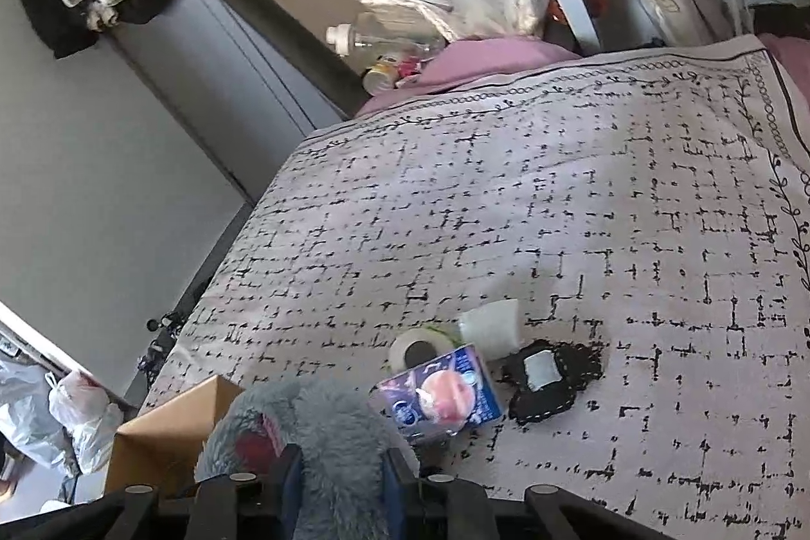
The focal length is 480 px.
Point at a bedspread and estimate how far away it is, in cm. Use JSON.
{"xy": [652, 202], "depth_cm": 32.2}
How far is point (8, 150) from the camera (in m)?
1.085
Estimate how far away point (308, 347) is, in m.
0.468
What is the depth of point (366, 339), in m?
0.430
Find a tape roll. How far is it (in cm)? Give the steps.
Location: (420, 344)
Edges: (390, 358), (445, 334)
Span in pixels = √((445 - 390)² + (358 - 334)²) = 60 px
True span ≈ 4.4 cm
Distance from the camera = focal length · true span / span in pixels = 480 · 4.4 / 60 = 35.2 cm
